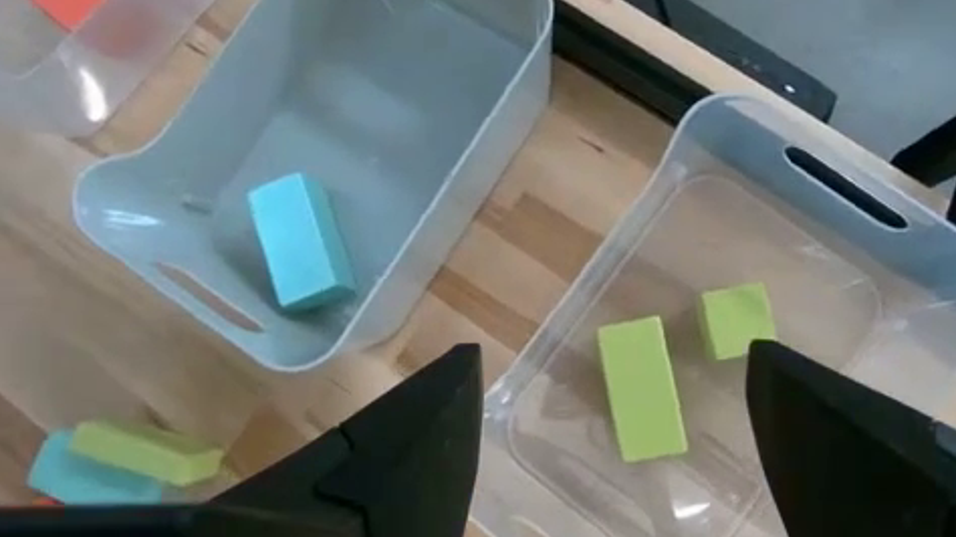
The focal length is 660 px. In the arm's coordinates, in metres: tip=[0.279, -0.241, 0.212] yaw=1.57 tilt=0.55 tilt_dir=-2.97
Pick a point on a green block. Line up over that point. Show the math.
Green block: pixel (644, 408)
Going straight down, the gripper lands at: (630, 373)
Offset right in the picture ~ 0.005 m
Offset up in the picture ~ -0.016 m
Picture right, in the arm's axes = (cos(yaw), sin(yaw)) = (cos(1.57), sin(1.57)) = (0.001, 1.000)
Picture up, in the arm's axes = (-sin(yaw), cos(yaw)) = (-1.000, 0.001)
Move = offset right * picture right + offset up * picture up = 0.005 * (0.001, 1.000) + (-0.016) * (-1.000, 0.001) = (0.016, 0.005) m
New position = tip + move = (0.279, -0.241) + (0.016, 0.005) = (0.295, -0.236) m
Length of the move = sqrt(0.016**2 + 0.005**2) = 0.017 m
Lined up before the move (within 0.02 m)? 0.017 < 0.02, so yes
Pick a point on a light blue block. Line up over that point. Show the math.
Light blue block: pixel (295, 223)
Going straight down, the gripper lands at: (630, 373)
Offset right in the picture ~ -0.160 m
Offset up in the picture ~ 0.071 m
Picture right, in the arm's axes = (cos(yaw), sin(yaw)) = (cos(1.57), sin(1.57)) = (0.001, 1.000)
Picture up, in the arm's axes = (-sin(yaw), cos(yaw)) = (-1.000, 0.001)
Move = offset right * picture right + offset up * picture up = -0.160 * (0.001, 1.000) + 0.071 * (-1.000, 0.001) = (-0.071, -0.160) m
New position = tip + move = (0.279, -0.241) + (-0.071, -0.160) = (0.208, -0.401) m
Length of the move = sqrt((-0.071)**2 + (-0.160)**2) = 0.175 m
Lined up before the move (within 0.02 m)? 0.175 >= 0.02, so no
